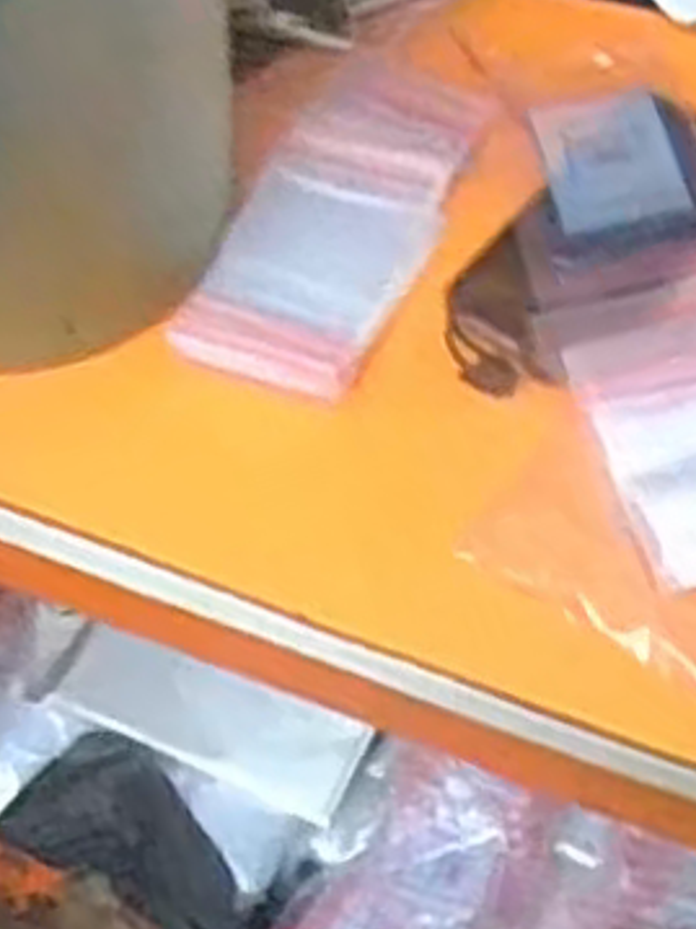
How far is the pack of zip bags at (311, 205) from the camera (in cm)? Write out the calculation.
Edge pixels: (428, 74), (246, 379)
Actual size ≈ 15.7 cm
Apparent size = √((428 - 246)² + (379 - 74)²) = 355 px
Focal length ≈ 1660 px
Depth = focal length × actual size / apparent size = 1660 × 15.7 / 355 = 73.4 cm
